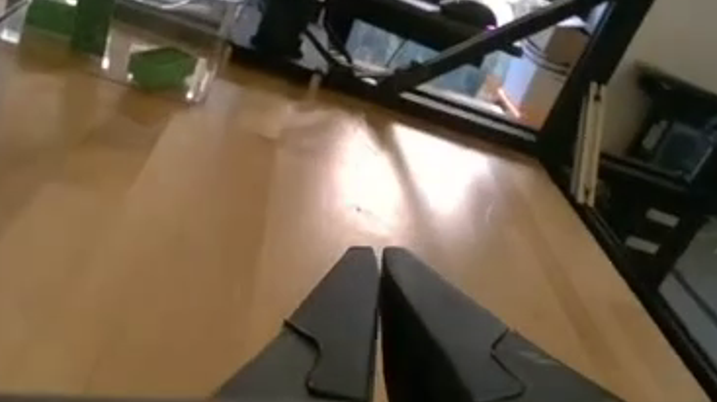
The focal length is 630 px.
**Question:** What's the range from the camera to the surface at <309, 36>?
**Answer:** 73.7 cm.

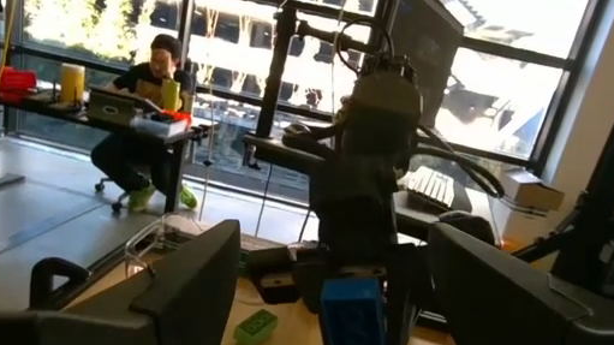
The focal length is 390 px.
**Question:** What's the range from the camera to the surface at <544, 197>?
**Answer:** 300.5 cm.

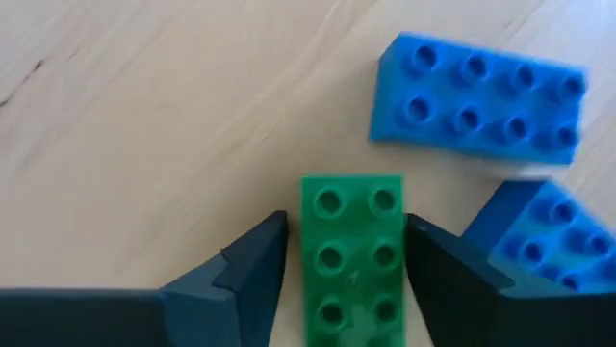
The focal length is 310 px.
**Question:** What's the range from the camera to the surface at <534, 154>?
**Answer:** 10.5 cm.

